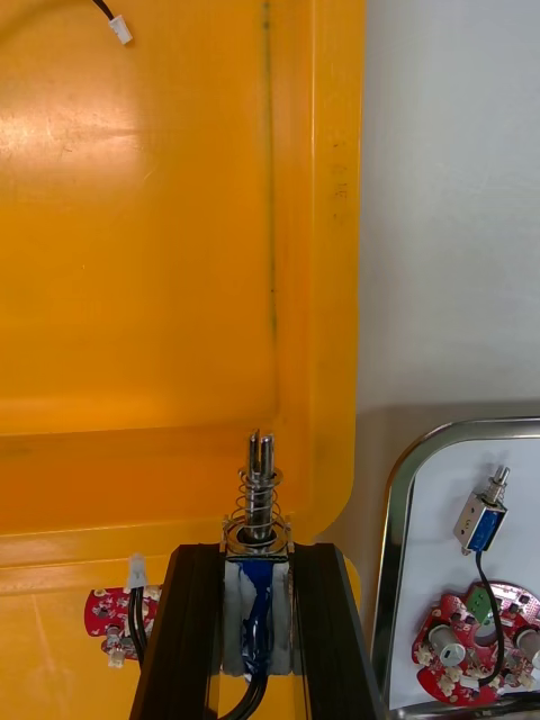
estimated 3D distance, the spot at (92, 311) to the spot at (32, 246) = 37 millimetres
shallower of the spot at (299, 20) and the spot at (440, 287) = the spot at (299, 20)
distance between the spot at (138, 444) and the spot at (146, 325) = 59 millimetres
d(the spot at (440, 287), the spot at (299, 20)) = 135 millimetres
